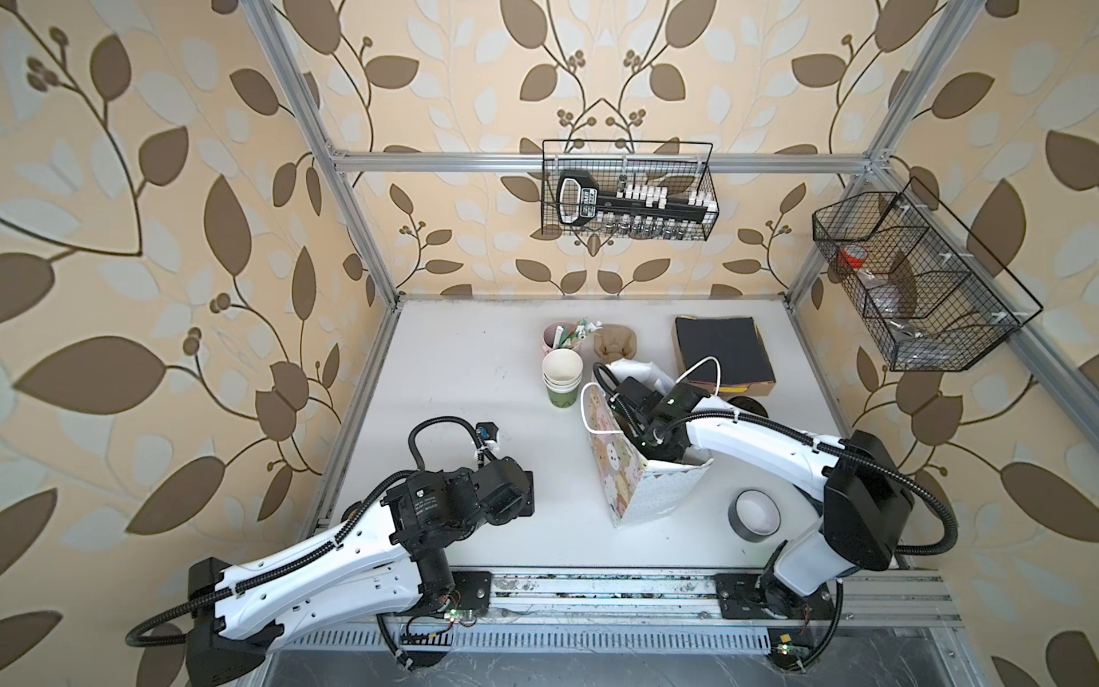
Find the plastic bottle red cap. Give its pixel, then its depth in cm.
(878, 284), 70.3 cm
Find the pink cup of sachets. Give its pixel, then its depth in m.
(556, 334), 0.900 m
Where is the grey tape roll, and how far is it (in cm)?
(735, 525), 80.8 cm
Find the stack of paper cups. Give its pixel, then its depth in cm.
(561, 371), 96.7 cm
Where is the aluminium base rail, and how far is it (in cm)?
(699, 590), 76.9 cm
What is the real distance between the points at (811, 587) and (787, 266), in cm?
84.0
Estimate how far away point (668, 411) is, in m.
0.596
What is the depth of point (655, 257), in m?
1.158
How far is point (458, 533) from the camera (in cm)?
51.1
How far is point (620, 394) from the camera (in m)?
0.672
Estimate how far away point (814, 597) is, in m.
0.746
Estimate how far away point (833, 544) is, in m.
0.481
